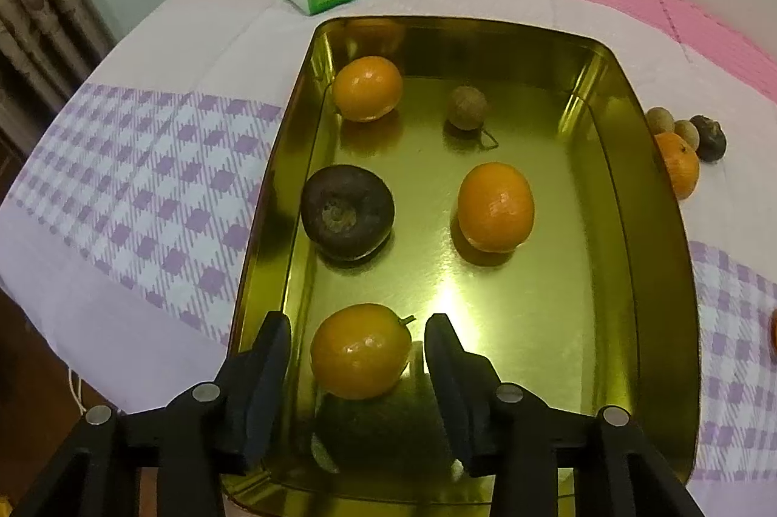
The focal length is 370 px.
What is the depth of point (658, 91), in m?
0.21
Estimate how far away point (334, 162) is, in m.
0.20
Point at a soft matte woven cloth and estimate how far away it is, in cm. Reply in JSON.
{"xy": [142, 178], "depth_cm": 21.4}
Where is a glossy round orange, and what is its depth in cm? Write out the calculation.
Pixel: (360, 351)
Edge pixels: (310, 351), (410, 351)
Apparent size = 410 - 310 = 100 px
Physical size ≈ 3.7 cm
Distance = focal length × physical size / apparent size = 370 × 3.7 / 100 = 13.7 cm
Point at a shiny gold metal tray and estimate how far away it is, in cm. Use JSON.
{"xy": [652, 202], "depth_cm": 13.6}
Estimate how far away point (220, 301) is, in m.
0.17
